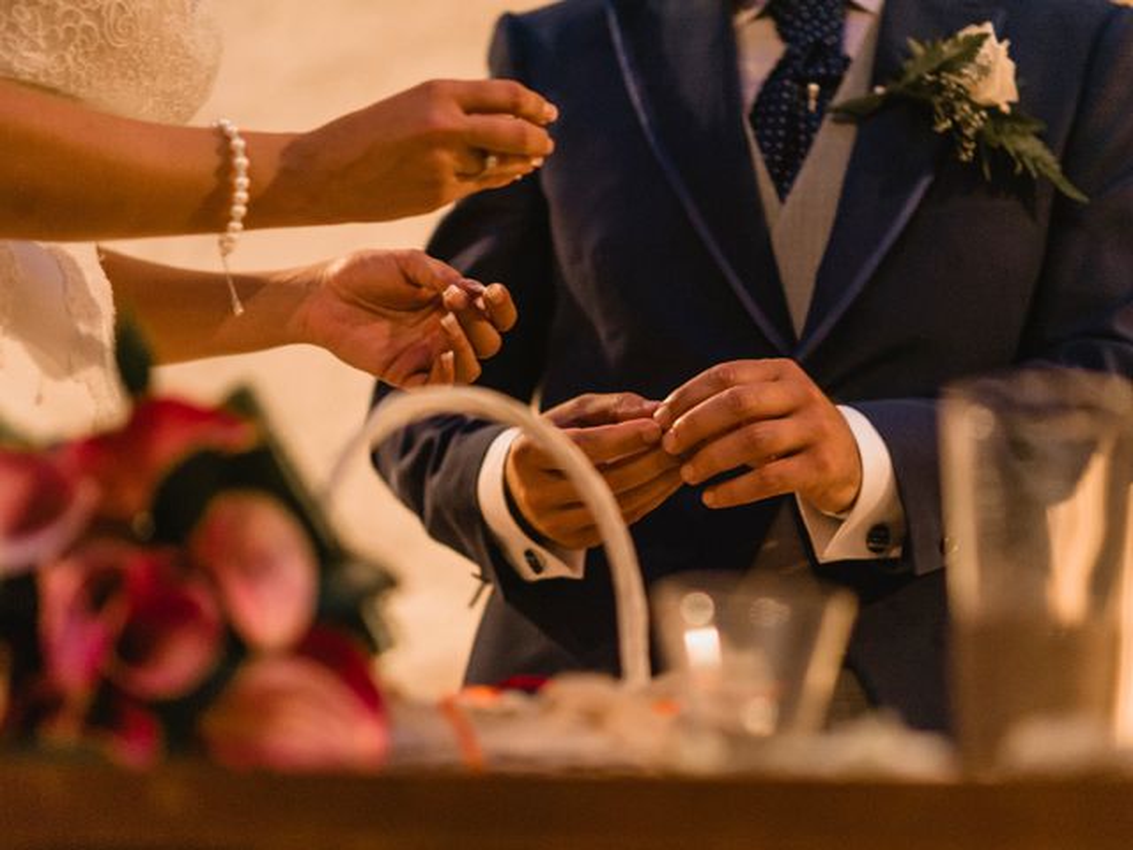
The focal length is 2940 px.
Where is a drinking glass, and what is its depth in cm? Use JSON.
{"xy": [753, 649], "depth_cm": 144.3}
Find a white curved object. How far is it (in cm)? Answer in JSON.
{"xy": [569, 464], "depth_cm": 157.1}
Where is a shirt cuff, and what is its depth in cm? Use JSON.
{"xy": [868, 507], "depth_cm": 218.7}
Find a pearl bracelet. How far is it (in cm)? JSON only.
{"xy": [236, 204], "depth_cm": 192.0}
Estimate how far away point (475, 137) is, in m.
1.857
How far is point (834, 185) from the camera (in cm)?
233.5
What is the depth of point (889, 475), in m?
2.188
